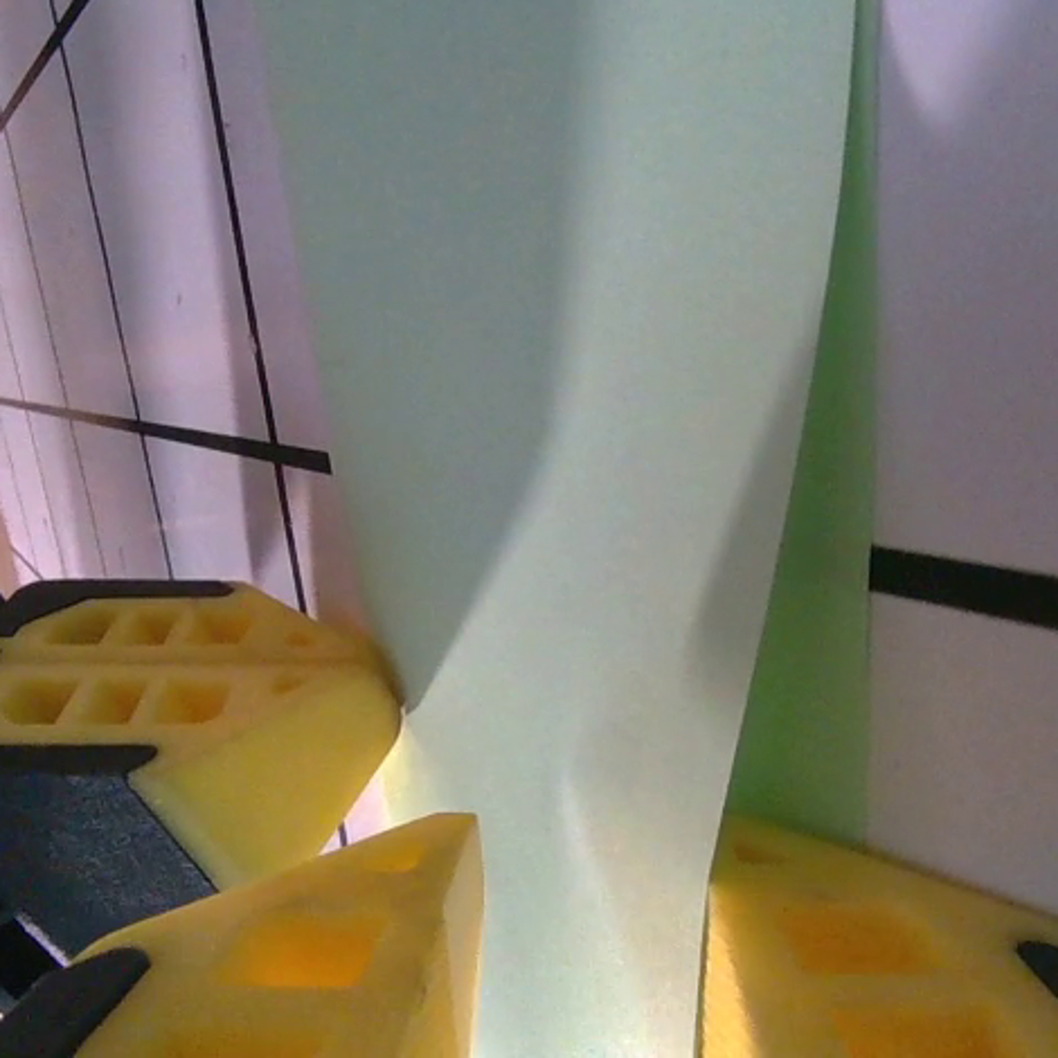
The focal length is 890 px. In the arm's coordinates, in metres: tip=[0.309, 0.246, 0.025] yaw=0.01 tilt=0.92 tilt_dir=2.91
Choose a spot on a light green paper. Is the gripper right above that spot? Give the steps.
Light green paper: pixel (566, 185)
Spot straight below the gripper: (663, 809)
Offset right in the image ≈ -0.012 m
Offset up in the image ≈ 0.067 m
Image right, in the arm's axes = (cos(yaw), sin(yaw)) = (cos(0.01), sin(0.01)) = (1.000, 0.010)
Image up, in the arm's axes = (-sin(yaw), cos(yaw)) = (-0.010, 1.000)
Move = offset right × image right + offset up × image up = -0.012 × (1.000, 0.010) + 0.067 × (-0.010, 1.000) = (-0.013, 0.067) m
Target = tip + move = (0.309, 0.246) + (-0.013, 0.067) = (0.296, 0.313) m
Distance to move = √((-0.013)² + 0.067²) = 0.068 m
Lined up (within 0.02 m)? 0.068 ≥ 0.02, so no
